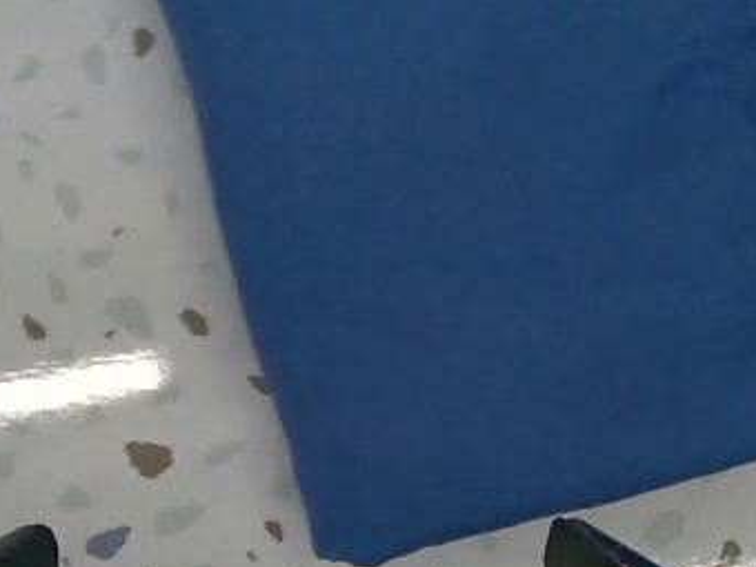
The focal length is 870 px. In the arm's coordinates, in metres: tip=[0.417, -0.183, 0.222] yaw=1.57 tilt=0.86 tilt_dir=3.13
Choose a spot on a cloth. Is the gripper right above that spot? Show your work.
Cloth: at (570, 252)
Where the gripper would land: (314, 473)
Error right in the image ≈ 0.083 m
Error up in the image ≈ 0.073 m
Image right, in the arm's axes = (cos(yaw), sin(yaw)) = (cos(1.57), sin(1.57)) = (0.001, 1.000)
Image up, in the arm's axes = (-sin(yaw), cos(yaw)) = (-1.000, 0.001)
Move = error right * image right + error up * image up = 0.083 * (0.001, 1.000) + 0.073 * (-1.000, 0.001) = (-0.073, 0.083) m
New position = tip + move = (0.417, -0.183) + (-0.073, 0.083) = (0.344, -0.100) m
Length of the move = sqrt((-0.073)^2 + 0.083^2) = 0.111 m
Lined up (within 0.02 m)? 0.111 >= 0.02, so no
